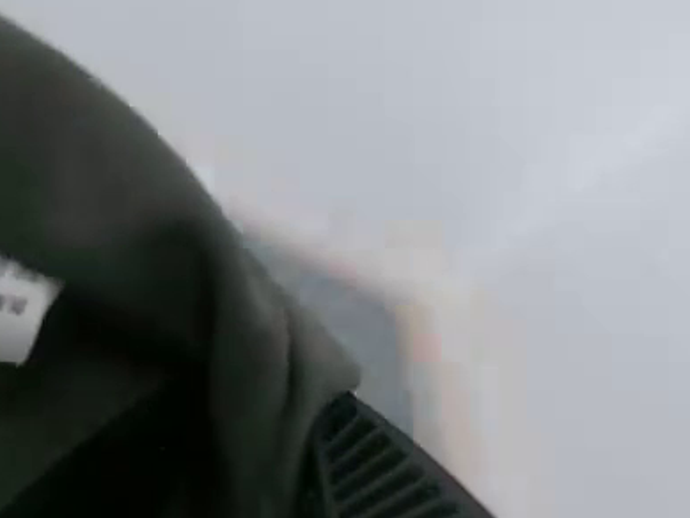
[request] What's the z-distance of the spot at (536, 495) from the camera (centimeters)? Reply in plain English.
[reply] In camera coordinates, the spot at (536, 495) has a depth of 65.3 cm.
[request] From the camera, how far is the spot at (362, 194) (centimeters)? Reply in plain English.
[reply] From the lens, the spot at (362, 194) is about 68.0 cm away.
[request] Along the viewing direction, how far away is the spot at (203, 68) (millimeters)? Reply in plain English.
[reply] From the lens, the spot at (203, 68) is about 559 mm away.
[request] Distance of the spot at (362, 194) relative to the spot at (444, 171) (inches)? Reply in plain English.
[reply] Straight-line distance, the spot at (444, 171) to the spot at (362, 194): 2.8 in.
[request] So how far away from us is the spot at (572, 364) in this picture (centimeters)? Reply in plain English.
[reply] Seen from the camera, the spot at (572, 364) lies at a depth of 66.7 cm.
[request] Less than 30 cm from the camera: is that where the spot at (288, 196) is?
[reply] Nope
